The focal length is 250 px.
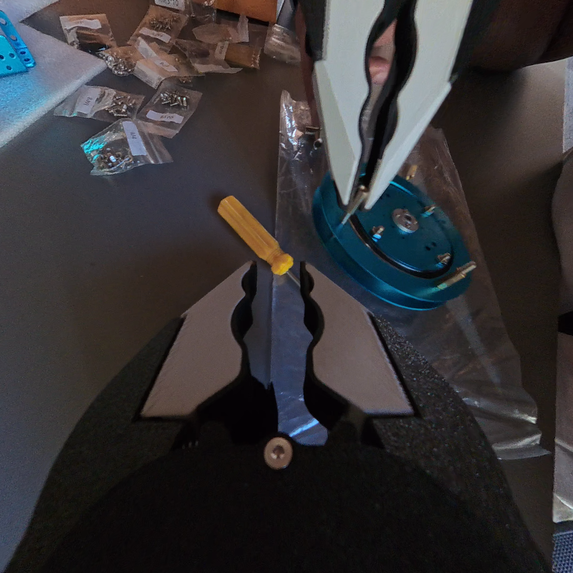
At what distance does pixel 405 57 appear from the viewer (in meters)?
0.122

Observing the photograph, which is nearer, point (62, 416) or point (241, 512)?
point (241, 512)

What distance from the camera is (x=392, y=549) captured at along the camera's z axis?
40mm

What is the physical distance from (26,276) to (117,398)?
0.152 meters

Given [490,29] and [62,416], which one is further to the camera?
[490,29]

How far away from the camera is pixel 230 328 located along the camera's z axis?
8.8cm

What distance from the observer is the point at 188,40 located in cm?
24.7

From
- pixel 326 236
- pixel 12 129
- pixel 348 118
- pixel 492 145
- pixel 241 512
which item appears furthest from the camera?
pixel 492 145

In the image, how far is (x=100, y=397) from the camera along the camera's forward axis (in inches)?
2.57

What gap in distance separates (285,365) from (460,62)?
0.176 metres

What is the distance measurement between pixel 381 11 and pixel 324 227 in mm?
97

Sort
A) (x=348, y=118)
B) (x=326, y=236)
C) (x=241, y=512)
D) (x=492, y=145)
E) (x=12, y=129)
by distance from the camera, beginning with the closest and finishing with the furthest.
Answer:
(x=241, y=512) < (x=348, y=118) < (x=326, y=236) < (x=12, y=129) < (x=492, y=145)

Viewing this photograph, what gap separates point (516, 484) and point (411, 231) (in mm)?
168

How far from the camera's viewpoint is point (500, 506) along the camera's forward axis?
4.8 centimetres

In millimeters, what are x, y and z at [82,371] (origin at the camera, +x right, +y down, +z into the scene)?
(-115, 48, 141)

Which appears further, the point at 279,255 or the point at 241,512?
the point at 279,255

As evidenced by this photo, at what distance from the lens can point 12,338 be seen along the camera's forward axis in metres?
0.142

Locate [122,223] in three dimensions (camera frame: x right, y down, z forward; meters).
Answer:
(-0.116, -0.045, 0.178)

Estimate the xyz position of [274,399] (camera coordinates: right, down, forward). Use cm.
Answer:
(-0.7, 6.8, 15.2)

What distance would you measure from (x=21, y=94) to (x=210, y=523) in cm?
31.9

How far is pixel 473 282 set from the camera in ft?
0.678

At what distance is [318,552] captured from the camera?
0.040 m

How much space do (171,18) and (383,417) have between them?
400 mm
